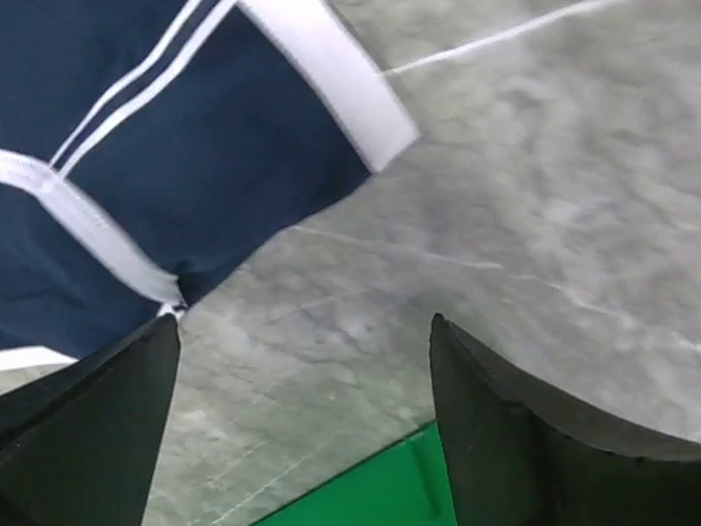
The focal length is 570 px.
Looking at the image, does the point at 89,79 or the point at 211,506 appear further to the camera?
the point at 211,506

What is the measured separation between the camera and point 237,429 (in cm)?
24.0

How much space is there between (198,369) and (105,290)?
5.0cm

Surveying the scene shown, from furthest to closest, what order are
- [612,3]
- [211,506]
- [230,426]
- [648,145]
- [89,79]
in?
[211,506]
[230,426]
[648,145]
[612,3]
[89,79]

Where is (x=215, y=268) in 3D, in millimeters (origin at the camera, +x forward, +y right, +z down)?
(191, -46, 2)

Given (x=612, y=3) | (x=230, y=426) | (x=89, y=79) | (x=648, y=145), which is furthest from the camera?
(x=230, y=426)

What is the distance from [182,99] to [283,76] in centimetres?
2.9

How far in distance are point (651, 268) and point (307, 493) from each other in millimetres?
184

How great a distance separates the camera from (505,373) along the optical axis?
0.345 ft

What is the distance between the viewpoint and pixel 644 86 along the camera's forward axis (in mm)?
184

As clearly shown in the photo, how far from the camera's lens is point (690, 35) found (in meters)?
0.177

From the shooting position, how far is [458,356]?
11.7cm

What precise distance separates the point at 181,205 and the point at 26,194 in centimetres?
4.5

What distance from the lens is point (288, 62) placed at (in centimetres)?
15.9

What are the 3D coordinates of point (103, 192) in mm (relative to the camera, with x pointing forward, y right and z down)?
(167, -75, -21)

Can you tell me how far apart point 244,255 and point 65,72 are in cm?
7.8

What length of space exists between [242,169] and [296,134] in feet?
0.064

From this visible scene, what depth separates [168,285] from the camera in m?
0.192

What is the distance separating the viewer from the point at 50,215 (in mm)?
168

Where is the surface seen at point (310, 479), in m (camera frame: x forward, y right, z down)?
(0.267, -0.019, 0.103)

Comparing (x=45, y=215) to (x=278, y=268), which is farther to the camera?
(x=278, y=268)

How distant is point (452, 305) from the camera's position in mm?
222

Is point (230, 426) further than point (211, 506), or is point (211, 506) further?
point (211, 506)
